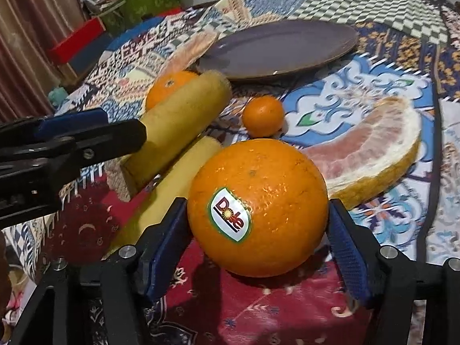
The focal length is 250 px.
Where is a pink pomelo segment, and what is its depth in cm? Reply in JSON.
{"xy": [367, 149], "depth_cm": 14.0}
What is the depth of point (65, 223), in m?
0.152
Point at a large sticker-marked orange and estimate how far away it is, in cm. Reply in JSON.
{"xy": [259, 207], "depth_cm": 8.7}
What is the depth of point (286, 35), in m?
0.309
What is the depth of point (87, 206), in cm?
16.6
